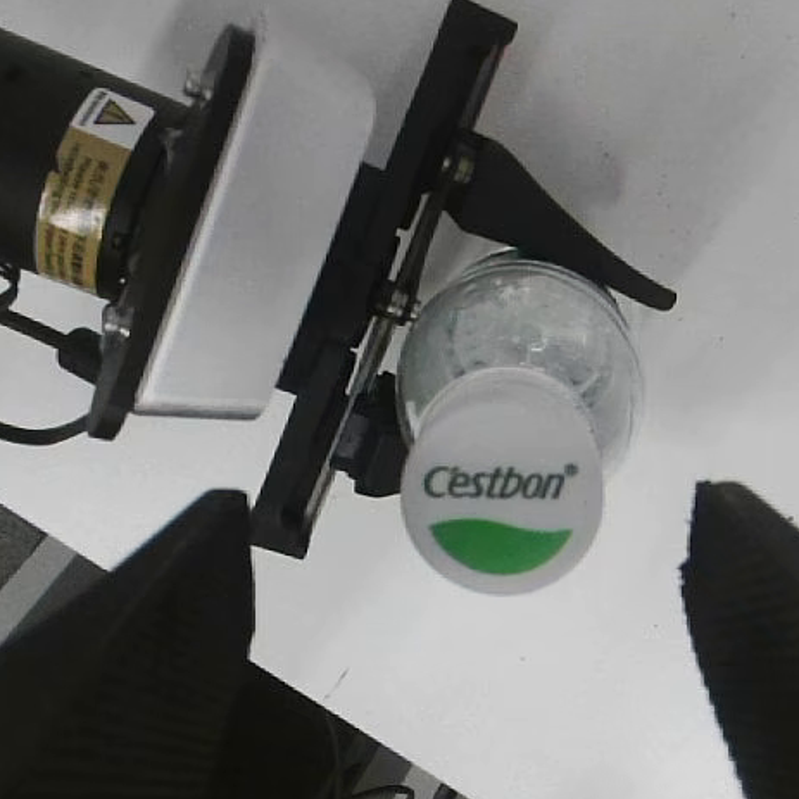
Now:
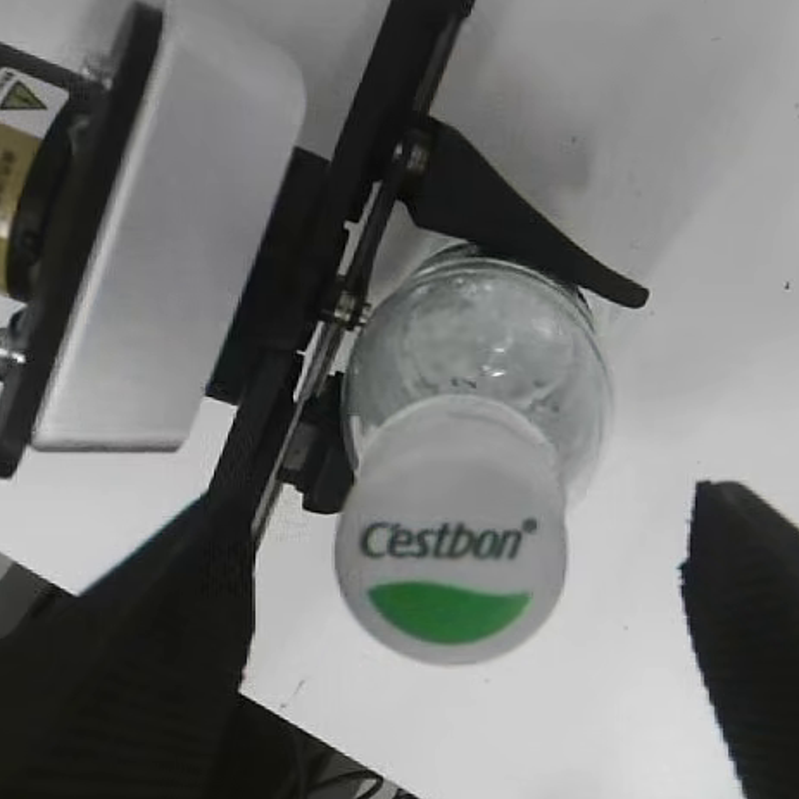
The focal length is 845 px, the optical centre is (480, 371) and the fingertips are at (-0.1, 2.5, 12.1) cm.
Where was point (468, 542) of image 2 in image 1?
[517, 484]
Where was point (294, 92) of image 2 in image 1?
[365, 106]
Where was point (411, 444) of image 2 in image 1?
[466, 402]
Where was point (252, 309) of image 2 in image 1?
[320, 304]
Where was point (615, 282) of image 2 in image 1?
[645, 285]
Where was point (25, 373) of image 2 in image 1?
[128, 348]
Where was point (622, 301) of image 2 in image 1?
[652, 303]
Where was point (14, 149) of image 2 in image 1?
[107, 159]
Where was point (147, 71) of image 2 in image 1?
[242, 85]
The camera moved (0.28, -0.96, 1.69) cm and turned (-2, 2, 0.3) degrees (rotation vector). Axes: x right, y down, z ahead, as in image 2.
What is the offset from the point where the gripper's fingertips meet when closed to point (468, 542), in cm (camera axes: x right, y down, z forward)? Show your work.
In image 1: (517, 484)
Lens distortion: small
With the camera's turn undone = (517, 484) rotated by (2, -2, -0.3) degrees = (488, 454)
Parallax in y = 454 - 542 = -88 px
Pixels from centre = 454 - 371 = 83 px
Depth = (focal length * move down - pixels from centre * move ahead) / parallax = (845 * (-0.96) - 83 * 1.69) / (-88) = (-811.2 - 140.27) / (-88) = -951.47 / (-88) = 10.8 cm
Right of the camera = (x - centre x) * depth / focal length = (468 - 480) * 10.8 / 845 = -0.2 cm
Down from the camera = (y - centre y) * depth / focal length = (542 - 371) * 10.8 / 845 = 2.2 cm
From the fingertips = (right, down, depth) - fingertips = (-0.2, 2.2, 10.8) - (-0.1, 2.5, 12.1) = (-0.1, -0.3, -1.3) cm
Between the fingers? yes
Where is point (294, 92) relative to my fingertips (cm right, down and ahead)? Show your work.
In image 1: (365, 106)
Lens distortion: small
With the camera's turn undone = (365, 106) rotated by (2, -2, -0.3) degrees = (332, 72)
Parallax in x = 332 - 294 = 38 px
Pixels from centre = 332 - 480 = -148 px
Depth = (focal length * move right - pixels from centre * move ahead) / parallax = (845 * 0.28 - (-148) * 1.69) / 38 = (236.6 - (-250.12)) / 38 = 486.72 / 38 = 12.8 cm
Right of the camera = (x - centre x) * depth / focal length = (294 - 480) * 12.8 / 845 = -2.8 cm
Down from the camera = (y - centre y) * depth / focal length = (92 - 371) * 12.8 / 845 = -4.2 cm
From the fingertips = (right, down, depth) - fingertips = (-2.8, -4.2, 12.8) - (-0.1, 2.5, 12.1) = (-2.7, -6.7, 0.7) cm
Between the fingers? no
